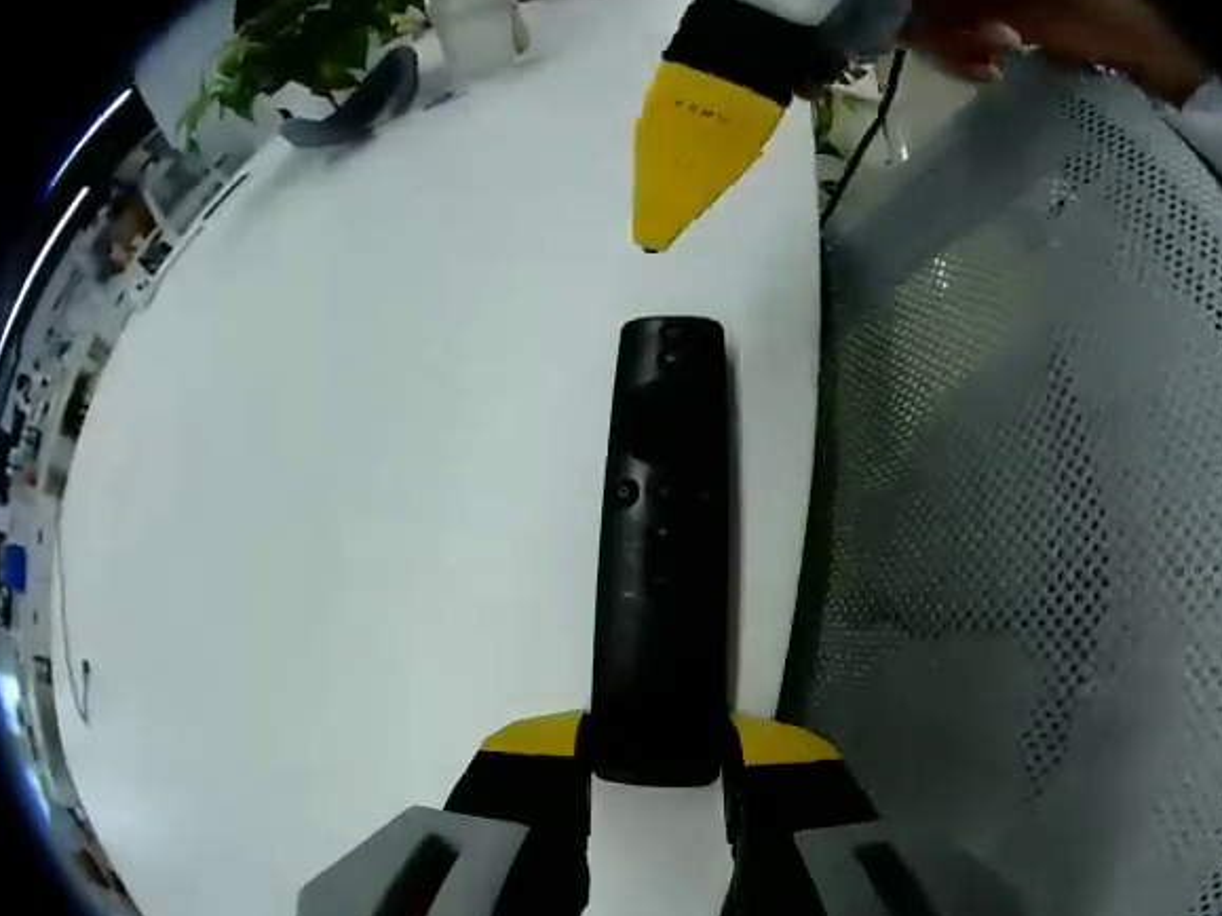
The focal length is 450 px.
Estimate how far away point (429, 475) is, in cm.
15.3
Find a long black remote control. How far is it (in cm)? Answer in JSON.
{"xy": [657, 724], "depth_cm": 10.3}
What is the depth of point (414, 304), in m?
0.182
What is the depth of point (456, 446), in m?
0.156
